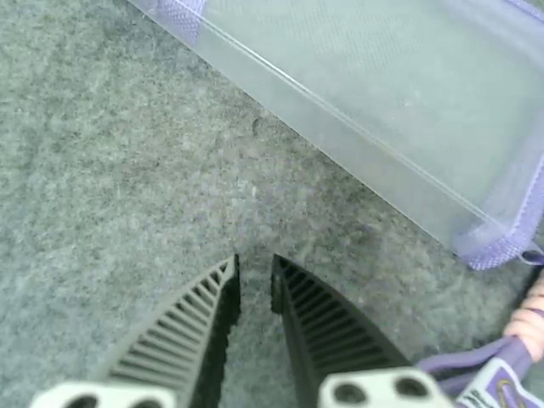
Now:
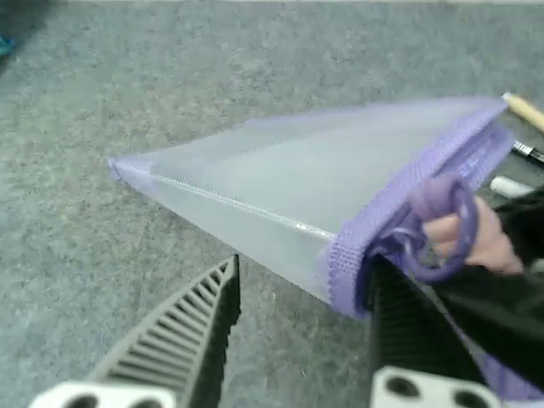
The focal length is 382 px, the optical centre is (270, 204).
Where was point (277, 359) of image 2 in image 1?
[246, 285]
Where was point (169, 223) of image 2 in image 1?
[101, 44]
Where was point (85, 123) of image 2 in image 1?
out of view
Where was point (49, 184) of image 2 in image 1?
out of view
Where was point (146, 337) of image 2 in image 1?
on the gripper
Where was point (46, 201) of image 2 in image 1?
out of view
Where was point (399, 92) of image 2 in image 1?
out of view
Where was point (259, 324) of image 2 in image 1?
[227, 229]
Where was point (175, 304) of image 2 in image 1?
on the gripper
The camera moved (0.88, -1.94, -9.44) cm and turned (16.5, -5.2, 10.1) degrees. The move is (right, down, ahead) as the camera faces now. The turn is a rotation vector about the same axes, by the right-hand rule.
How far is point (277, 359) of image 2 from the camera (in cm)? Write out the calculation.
Same point in image 1: (246, 285)
Lens distortion: small
Without the rotation = (246, 285) rotated by (-16.5, 5.2, -10.1) degrees = (307, 411)
Parallax in y = 411 - 359 = 52 px
Pixels from centre = 411 - 204 = 207 px
Depth = (focal length * move down - pixels from centre * move ahead) / parallax = (382 * (-1.94) - 207 * (-9.44)) / 52 = (-741.08 - (-1954.08)) / 52 = 1213 / 52 = 23.3 cm
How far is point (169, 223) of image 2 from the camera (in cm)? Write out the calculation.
Same point in image 1: (101, 44)
Lens distortion: small
Without the rotation = (101, 44) rotated by (-16.5, 5.2, -10.1) degrees = (136, 191)
Parallax in x = 136 - 169 = -33 px
Pixels from centre = 136 - 270 = -134 px
Depth = (focal length * move right - pixels from centre * move ahead) / parallax = (382 * 0.88 - (-134) * (-9.44)) / (-33) = (336.16 - 1264.96) / (-33) = -928.8 / (-33) = 28.1 cm
